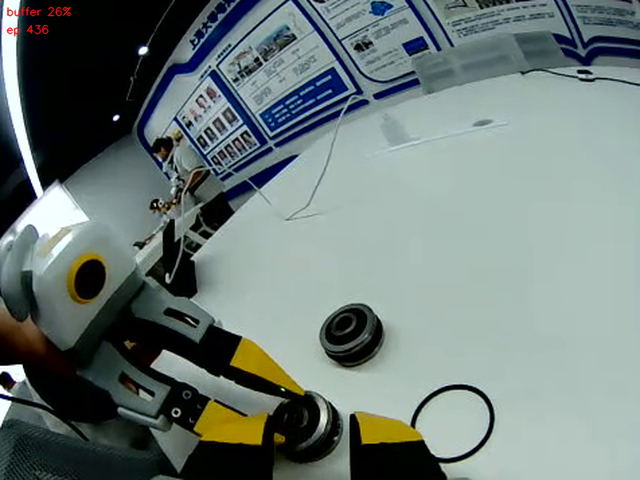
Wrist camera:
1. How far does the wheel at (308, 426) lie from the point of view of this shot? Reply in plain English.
0.128m or so.
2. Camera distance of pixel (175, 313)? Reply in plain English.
Maybe 0.162m.
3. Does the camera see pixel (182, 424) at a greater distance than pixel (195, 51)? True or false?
False.
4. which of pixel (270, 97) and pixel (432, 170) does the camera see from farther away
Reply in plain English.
Pixel (270, 97) is farther.
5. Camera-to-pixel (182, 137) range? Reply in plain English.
Roughly 3.437m.
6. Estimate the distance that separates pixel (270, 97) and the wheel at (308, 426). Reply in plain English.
approx 2.831m
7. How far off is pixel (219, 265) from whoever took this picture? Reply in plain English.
The depth is 0.509m.
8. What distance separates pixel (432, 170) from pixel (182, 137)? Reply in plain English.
Approximately 3.925m.
